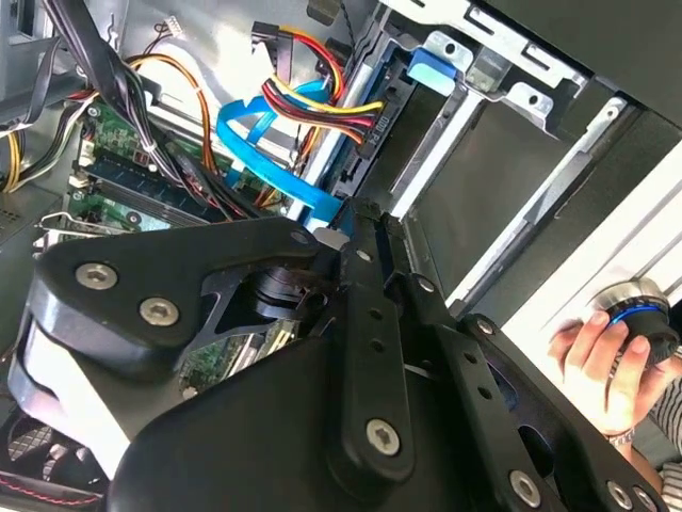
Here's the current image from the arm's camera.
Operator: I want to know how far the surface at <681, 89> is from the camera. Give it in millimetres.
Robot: 132
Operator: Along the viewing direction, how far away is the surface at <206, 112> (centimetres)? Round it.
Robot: 28
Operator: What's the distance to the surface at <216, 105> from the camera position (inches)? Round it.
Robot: 12
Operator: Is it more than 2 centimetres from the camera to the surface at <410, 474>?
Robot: Yes.
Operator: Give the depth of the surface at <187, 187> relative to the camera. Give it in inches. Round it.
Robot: 10
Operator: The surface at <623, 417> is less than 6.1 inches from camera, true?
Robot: No.
